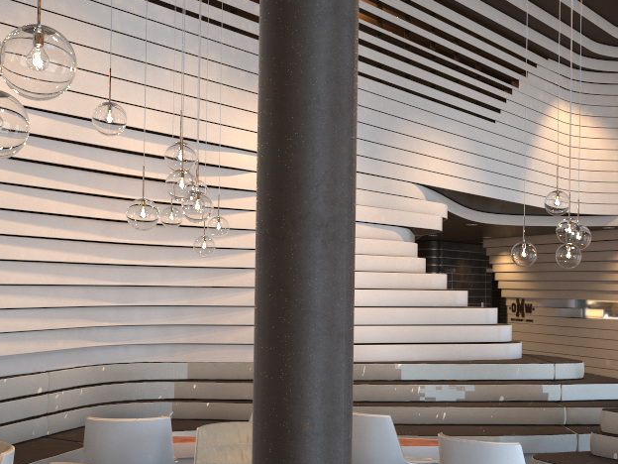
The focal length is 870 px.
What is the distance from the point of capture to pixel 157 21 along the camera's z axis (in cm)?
728

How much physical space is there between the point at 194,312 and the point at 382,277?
80.2 inches

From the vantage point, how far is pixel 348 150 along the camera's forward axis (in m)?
3.21

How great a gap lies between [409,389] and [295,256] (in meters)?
5.34

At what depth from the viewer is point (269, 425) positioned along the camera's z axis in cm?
312

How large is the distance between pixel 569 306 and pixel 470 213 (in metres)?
4.77

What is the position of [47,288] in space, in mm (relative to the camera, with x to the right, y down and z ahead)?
(-2061, 445, 6941)

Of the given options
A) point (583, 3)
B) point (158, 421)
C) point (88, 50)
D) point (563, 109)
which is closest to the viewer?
point (158, 421)

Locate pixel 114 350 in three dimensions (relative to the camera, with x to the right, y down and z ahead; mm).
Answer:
(-1772, 1083, 7984)

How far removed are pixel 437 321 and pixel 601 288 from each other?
802cm

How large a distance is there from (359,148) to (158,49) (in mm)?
2887

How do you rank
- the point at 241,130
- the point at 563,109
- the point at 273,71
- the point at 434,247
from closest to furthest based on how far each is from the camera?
the point at 273,71 → the point at 241,130 → the point at 563,109 → the point at 434,247

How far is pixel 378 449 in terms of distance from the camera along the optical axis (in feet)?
19.7

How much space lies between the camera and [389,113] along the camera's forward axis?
32.7ft

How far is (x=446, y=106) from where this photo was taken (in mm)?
10998

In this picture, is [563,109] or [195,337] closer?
[195,337]

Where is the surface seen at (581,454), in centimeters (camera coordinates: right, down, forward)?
(215, 175, 674)

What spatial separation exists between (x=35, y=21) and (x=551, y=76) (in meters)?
9.27

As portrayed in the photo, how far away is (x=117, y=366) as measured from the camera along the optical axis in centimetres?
797

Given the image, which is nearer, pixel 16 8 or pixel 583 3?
pixel 16 8

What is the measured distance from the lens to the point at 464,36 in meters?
11.5

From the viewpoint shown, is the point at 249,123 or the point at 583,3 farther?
the point at 583,3

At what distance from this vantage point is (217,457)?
5.46 m
